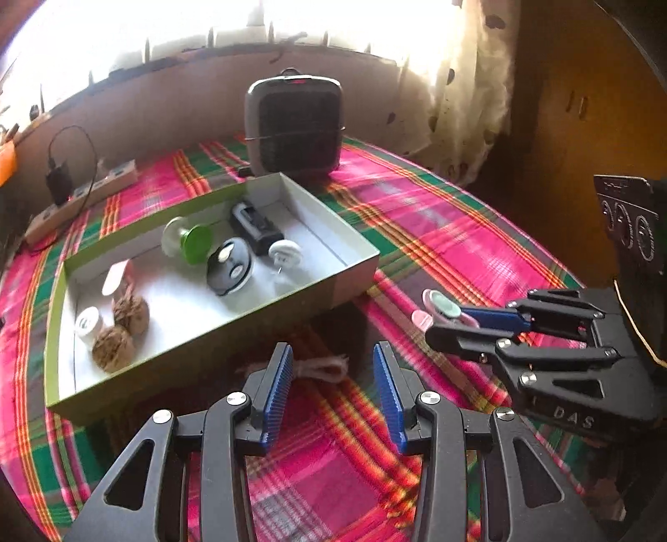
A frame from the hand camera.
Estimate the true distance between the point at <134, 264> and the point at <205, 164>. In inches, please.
9.6 in.

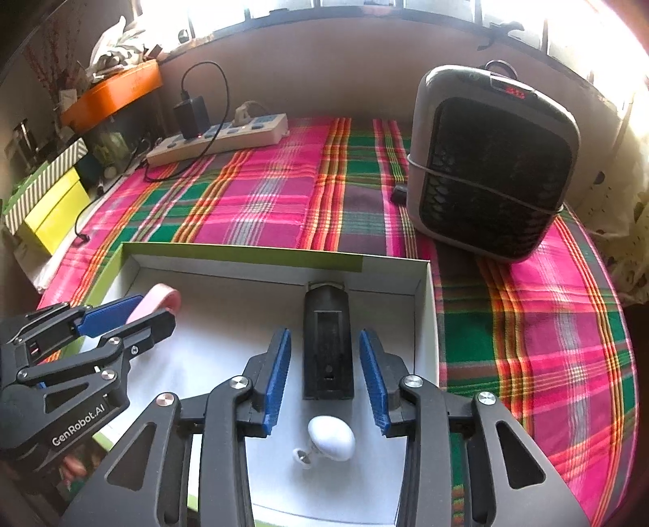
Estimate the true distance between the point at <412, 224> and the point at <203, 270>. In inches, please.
6.7 in.

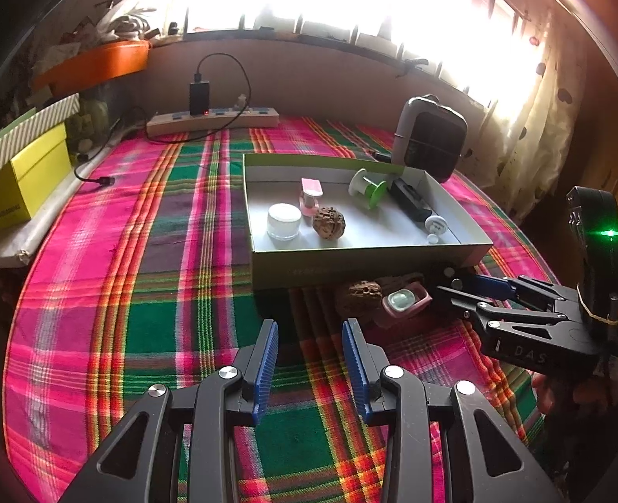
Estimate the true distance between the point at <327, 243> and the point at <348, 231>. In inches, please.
1.1 in.

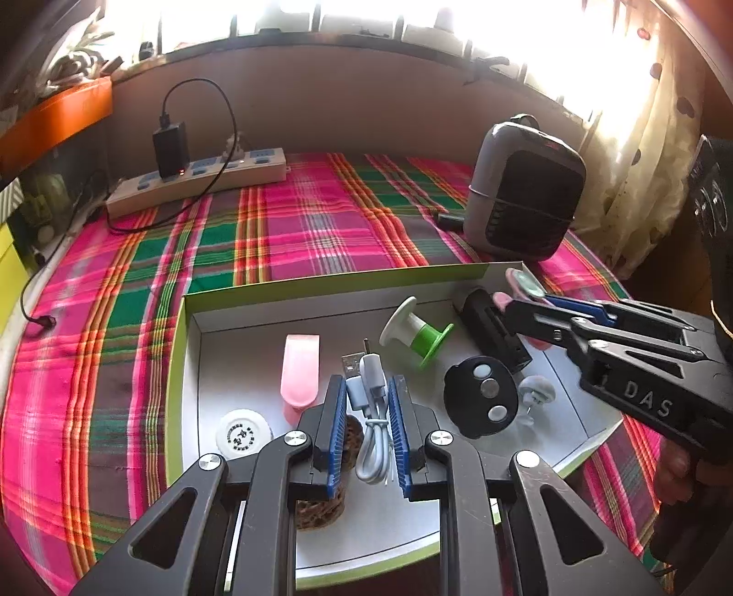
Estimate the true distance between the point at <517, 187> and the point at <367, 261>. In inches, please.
5.9 in.

